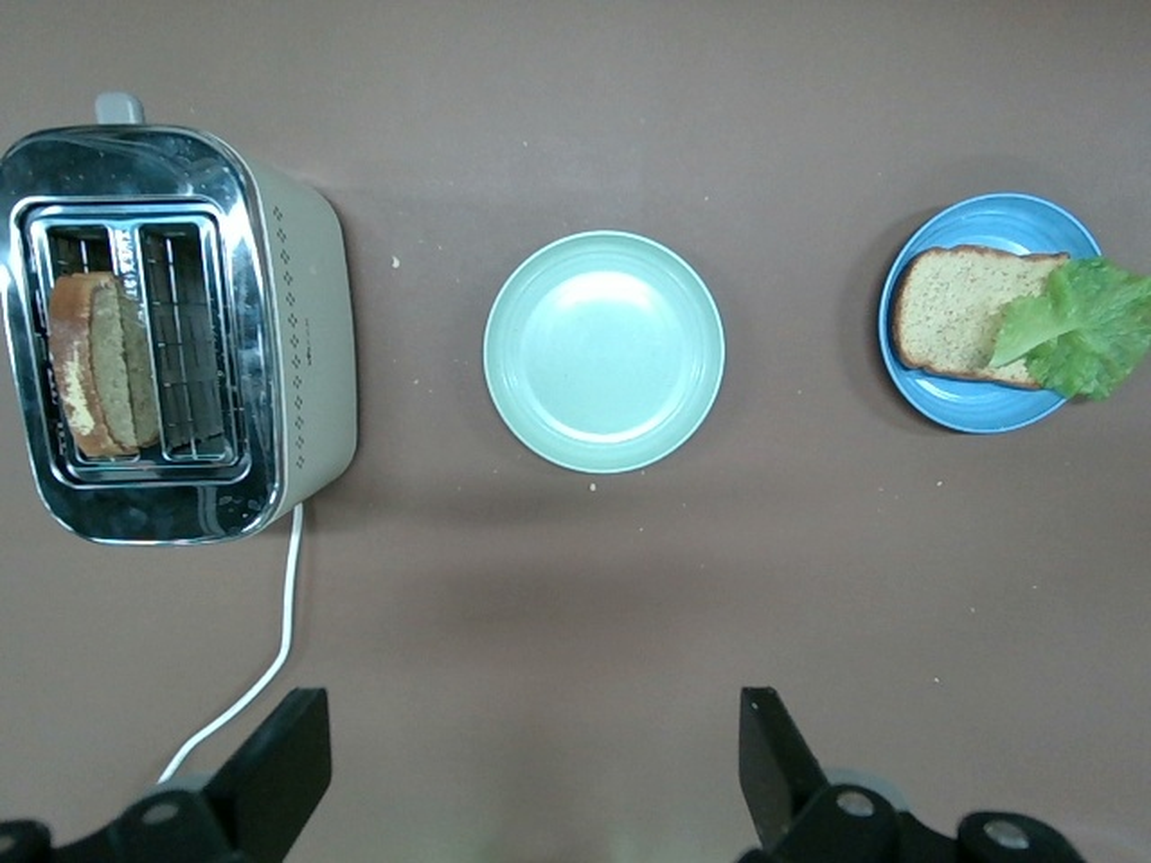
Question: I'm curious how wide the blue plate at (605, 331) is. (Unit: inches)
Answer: About 7.8 in.

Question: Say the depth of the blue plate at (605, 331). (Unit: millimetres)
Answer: About 585 mm.

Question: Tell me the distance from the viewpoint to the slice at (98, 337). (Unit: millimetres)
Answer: About 374 mm.

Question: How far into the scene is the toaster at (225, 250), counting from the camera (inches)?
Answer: About 15.7 in.

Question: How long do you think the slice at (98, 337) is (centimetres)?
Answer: About 10.0 cm.

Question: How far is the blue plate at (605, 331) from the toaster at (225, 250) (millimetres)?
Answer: About 293 mm.

